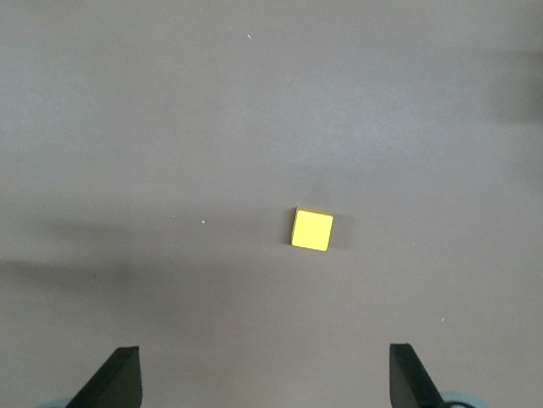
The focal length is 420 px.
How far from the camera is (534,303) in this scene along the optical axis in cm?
62.4

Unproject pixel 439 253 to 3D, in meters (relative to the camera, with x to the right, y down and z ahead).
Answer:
(0.253, 0.074, 0.623)

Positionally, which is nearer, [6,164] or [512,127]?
[512,127]

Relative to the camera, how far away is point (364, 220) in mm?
623

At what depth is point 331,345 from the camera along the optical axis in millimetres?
649

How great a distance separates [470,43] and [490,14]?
47 millimetres

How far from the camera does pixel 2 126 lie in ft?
2.075

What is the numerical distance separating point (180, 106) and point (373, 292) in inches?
15.59

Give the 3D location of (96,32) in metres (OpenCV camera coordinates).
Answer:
(-0.248, -0.245, 0.608)

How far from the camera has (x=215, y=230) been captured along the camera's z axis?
63.6 cm

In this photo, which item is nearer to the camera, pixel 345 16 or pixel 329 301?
pixel 345 16

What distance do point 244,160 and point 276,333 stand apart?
0.268m

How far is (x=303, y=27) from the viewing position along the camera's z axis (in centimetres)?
59.3

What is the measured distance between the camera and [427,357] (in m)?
0.643

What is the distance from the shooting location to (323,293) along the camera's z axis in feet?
2.098

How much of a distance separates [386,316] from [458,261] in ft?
0.448

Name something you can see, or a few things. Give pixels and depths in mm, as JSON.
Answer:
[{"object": "block", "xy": [311, 229], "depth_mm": 577}]
